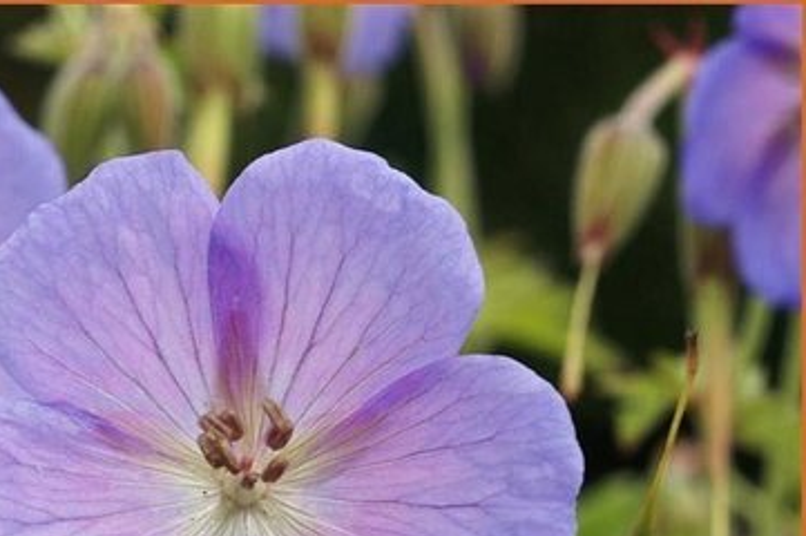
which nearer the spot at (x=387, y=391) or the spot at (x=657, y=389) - The spot at (x=387, y=391).
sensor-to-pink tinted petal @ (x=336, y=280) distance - 239 millimeters.
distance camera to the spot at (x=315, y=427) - 250 millimeters.
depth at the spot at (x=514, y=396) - 232 millimeters.
